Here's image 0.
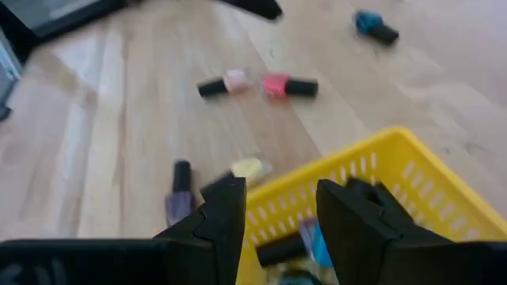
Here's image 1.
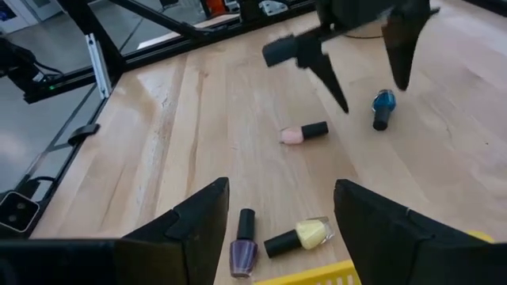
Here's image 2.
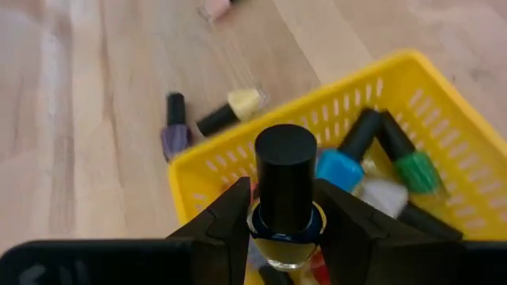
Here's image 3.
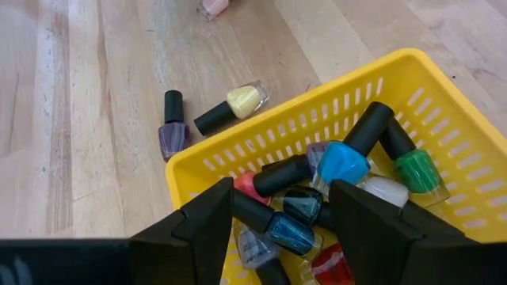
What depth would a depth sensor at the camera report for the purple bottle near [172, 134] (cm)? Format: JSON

{"value_cm": 20.2}

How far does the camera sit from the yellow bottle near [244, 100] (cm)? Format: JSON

{"value_cm": 19.8}

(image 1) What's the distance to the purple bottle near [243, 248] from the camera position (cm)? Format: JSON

{"value_cm": 22.7}

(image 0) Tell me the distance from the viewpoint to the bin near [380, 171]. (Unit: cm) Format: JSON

{"value_cm": 16.1}

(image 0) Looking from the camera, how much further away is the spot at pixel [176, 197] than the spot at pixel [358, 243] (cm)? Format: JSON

{"value_cm": 14.3}

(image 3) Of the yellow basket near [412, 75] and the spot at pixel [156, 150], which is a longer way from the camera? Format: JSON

{"value": "spot at pixel [156, 150]"}

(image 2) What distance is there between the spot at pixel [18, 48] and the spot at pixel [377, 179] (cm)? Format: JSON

{"value_cm": 44.8}

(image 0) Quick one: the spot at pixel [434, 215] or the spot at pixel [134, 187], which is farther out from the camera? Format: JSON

{"value": "spot at pixel [134, 187]"}

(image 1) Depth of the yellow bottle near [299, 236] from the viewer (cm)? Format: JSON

{"value_cm": 22.2}

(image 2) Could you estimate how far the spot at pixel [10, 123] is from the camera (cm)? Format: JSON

{"value_cm": 28.0}

